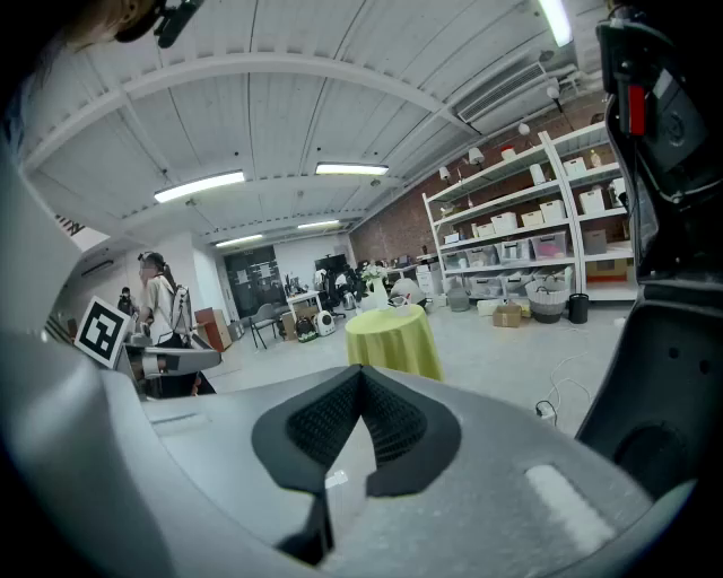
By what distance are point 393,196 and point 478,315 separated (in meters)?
3.323

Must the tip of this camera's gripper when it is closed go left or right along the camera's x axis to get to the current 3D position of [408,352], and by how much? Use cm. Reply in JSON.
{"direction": "right", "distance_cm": 23.5}

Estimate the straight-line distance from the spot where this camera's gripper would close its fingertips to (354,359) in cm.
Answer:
86.9

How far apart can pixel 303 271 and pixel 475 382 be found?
16.416 ft

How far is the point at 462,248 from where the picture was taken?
2719 millimetres

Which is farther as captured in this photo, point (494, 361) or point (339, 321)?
point (339, 321)

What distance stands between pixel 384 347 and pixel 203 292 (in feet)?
13.920

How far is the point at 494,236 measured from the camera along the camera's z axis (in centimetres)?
185.3

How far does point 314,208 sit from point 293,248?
151.4 centimetres

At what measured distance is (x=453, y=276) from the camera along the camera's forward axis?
3034mm

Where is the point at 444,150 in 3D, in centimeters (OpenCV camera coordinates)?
(154.6, -252.1, 254.0)

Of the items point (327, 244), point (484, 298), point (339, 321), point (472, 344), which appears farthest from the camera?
point (327, 244)

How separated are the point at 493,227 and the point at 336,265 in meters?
4.515

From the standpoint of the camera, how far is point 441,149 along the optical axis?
2508 millimetres

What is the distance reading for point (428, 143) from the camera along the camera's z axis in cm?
234.1

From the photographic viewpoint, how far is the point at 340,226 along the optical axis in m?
5.459

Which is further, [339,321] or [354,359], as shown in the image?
[339,321]

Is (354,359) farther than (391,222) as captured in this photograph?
No

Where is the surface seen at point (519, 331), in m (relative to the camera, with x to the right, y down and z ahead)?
(1.604, 0.476, 1.354)

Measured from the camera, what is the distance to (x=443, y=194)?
91.69 inches

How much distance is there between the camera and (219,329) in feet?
9.951

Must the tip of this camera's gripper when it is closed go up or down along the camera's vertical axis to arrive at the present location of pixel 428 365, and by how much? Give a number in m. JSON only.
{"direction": "down", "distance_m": 0.397}

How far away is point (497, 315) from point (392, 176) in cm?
339.8

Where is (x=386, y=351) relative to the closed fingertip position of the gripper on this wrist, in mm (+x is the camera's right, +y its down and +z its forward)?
(133, 286, 723)

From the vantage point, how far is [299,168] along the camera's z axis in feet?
7.883

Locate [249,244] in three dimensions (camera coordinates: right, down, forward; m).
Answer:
(-3.364, -1.208, 4.495)

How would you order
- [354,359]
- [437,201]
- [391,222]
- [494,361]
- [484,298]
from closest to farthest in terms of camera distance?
[354,359], [494,361], [484,298], [437,201], [391,222]
